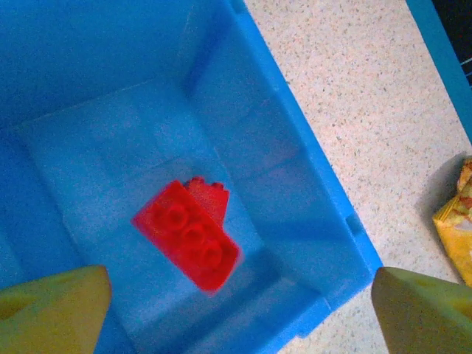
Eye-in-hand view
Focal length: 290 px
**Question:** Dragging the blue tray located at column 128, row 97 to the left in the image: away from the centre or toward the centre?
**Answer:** away from the centre

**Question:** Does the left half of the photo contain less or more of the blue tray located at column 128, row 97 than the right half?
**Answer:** more

